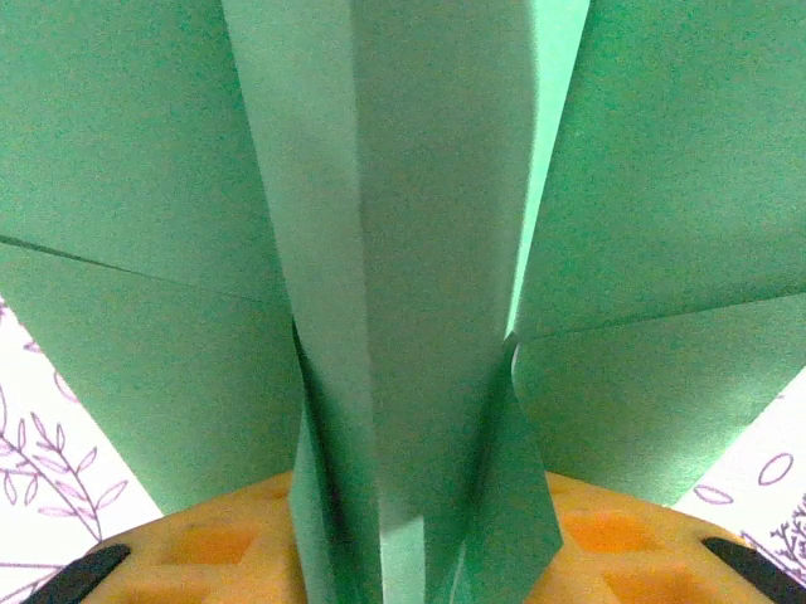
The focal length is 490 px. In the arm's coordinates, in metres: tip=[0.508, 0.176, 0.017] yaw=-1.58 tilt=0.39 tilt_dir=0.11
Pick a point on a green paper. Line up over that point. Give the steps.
Green paper: at (636, 405)
Spot straight below the gripper: (412, 488)
Gap right in the image ≈ 0.039 m
Gap up in the image ≈ 0.017 m
Image right, in the arm's axes = (cos(yaw), sin(yaw)) = (cos(-1.58), sin(-1.58)) = (-0.009, -1.000)
Image up, in the arm's axes = (-sin(yaw), cos(yaw)) = (1.000, -0.009)
Move = gap right × image right + gap up × image up = 0.039 × (-0.009, -1.000) + 0.017 × (1.000, -0.009) = (0.017, -0.039) m
Target = tip + move = (0.508, 0.176) + (0.017, -0.039) = (0.525, 0.137) m
Distance to move = √(0.017² + (-0.039)²) = 0.043 m
Lined up before moving (within 0.02 m)? 0.043 ≥ 0.02, so no
